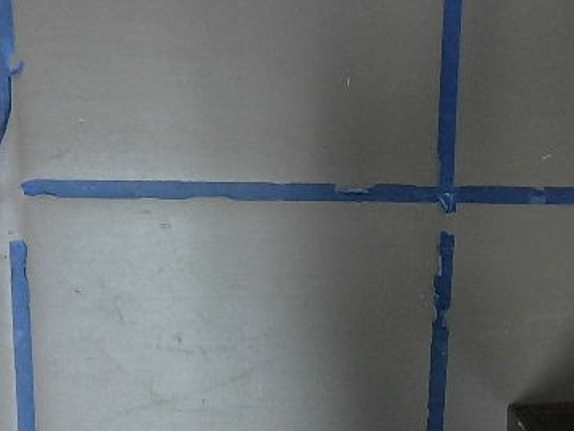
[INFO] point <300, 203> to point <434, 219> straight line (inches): 3
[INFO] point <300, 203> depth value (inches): 17
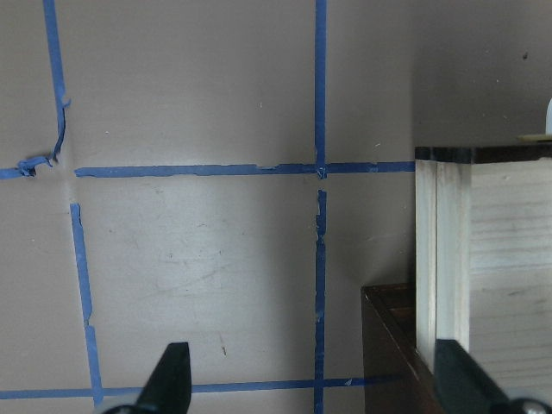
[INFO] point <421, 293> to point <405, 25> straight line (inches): 10
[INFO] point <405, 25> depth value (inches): 15
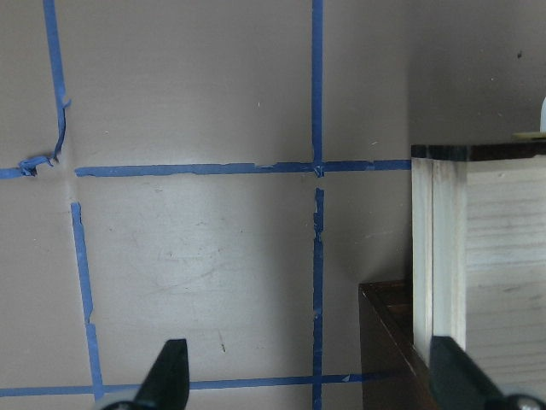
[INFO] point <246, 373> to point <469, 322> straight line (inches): 10
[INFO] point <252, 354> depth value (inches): 17
